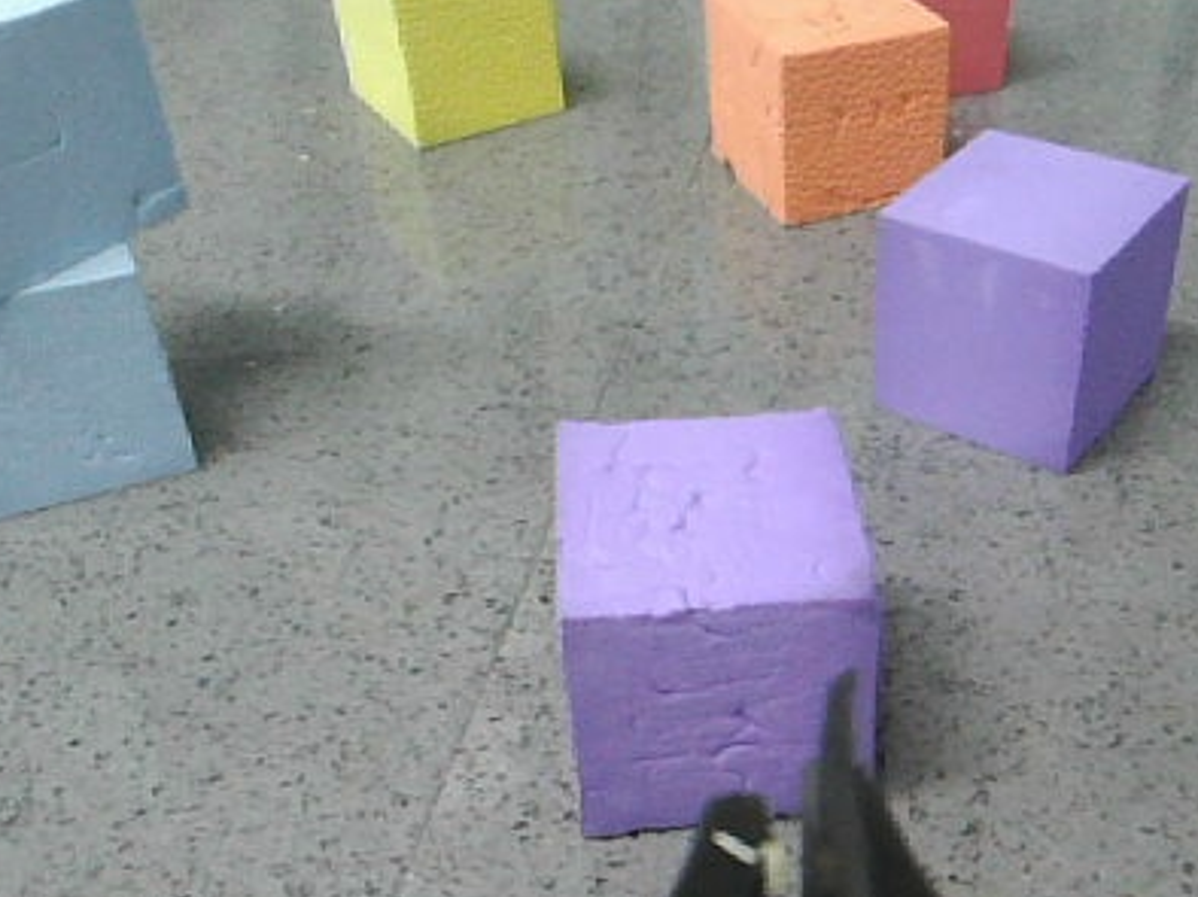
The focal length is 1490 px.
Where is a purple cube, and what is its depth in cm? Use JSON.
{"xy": [1032, 253], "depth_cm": 36.1}
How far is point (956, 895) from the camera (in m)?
0.287
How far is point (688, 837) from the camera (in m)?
0.299
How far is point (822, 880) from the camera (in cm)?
9.7
